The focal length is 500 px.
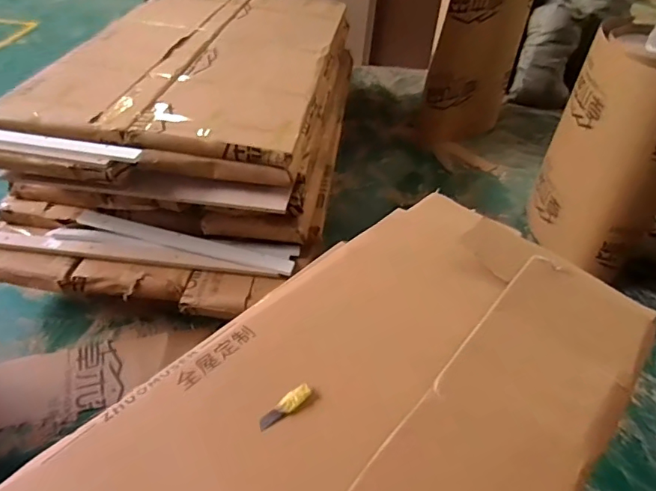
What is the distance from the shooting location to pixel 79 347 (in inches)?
76.08

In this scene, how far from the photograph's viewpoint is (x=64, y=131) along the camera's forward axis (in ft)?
6.017

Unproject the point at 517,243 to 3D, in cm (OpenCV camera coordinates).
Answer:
(41.9, -0.4, 109.3)

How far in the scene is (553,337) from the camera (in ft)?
3.091

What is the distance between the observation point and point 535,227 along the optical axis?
8.672 feet

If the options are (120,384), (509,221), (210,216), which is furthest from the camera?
(509,221)

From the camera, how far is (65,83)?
6.957ft

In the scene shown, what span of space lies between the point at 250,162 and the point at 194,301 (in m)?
0.546

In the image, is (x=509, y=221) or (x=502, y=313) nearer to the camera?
(x=502, y=313)

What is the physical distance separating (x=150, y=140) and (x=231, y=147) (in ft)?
0.963

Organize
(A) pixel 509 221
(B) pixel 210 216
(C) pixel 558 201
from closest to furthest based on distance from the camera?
1. (B) pixel 210 216
2. (C) pixel 558 201
3. (A) pixel 509 221

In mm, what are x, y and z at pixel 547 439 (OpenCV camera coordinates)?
(349, 309, 788)

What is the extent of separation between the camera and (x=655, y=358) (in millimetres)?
2039

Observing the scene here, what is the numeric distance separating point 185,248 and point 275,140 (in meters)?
0.573

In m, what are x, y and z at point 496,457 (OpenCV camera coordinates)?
(0.260, 0.328, 0.766)

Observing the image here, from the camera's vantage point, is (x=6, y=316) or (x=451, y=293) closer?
(x=451, y=293)

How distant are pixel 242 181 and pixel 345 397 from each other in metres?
1.139

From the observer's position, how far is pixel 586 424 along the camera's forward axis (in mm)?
821

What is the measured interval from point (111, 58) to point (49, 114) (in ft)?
2.163

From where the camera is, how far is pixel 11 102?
1909 millimetres

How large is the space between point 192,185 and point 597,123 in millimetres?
1675

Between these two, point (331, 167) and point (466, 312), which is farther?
point (331, 167)

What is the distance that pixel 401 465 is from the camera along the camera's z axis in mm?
749
